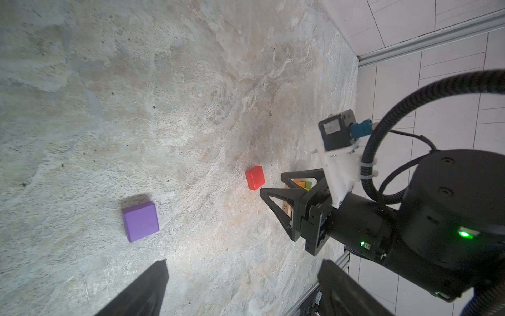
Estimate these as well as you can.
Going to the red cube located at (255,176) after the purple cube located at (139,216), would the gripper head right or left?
right

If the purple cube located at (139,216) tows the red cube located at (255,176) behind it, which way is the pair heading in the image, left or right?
left

